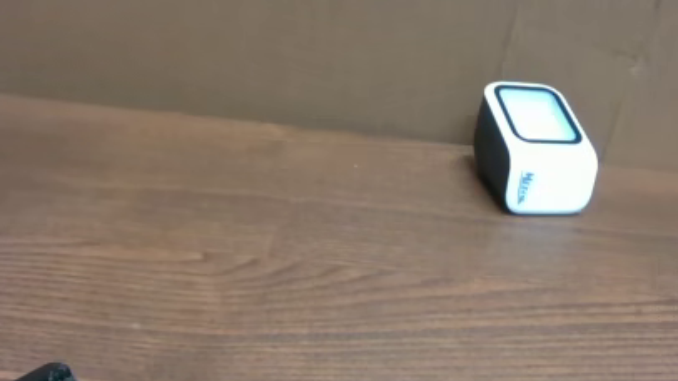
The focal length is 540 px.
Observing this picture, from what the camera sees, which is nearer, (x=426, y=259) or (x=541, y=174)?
(x=426, y=259)

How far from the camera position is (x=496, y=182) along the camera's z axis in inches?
20.24

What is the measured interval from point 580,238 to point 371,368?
0.845 ft

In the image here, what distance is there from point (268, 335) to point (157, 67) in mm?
410

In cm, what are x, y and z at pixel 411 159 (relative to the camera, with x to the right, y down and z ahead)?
(7.9, -3.3, 58.2)

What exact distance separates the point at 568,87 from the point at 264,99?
348mm

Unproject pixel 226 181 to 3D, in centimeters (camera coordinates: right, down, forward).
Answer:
(-10.2, -0.8, 50.4)

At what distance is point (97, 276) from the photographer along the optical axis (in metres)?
0.375

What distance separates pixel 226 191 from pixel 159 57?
9.12 inches

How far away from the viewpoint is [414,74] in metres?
0.610

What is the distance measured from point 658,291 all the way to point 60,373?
44.3cm

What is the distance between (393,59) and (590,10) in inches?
8.40

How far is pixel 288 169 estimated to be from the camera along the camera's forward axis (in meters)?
0.536

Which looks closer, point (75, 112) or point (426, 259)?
point (426, 259)

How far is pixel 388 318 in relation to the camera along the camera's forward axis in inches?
14.25

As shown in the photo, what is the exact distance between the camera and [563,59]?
0.586m

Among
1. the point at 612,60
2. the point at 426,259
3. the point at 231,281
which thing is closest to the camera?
the point at 231,281

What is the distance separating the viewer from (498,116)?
508 millimetres

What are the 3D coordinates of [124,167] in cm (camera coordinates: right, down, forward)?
(-19.6, -2.0, 50.9)

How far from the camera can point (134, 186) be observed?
483 mm

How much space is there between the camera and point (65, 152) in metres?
0.524

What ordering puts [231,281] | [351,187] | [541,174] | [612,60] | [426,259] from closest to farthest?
[231,281]
[426,259]
[541,174]
[351,187]
[612,60]

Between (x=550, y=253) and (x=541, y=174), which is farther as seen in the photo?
(x=541, y=174)
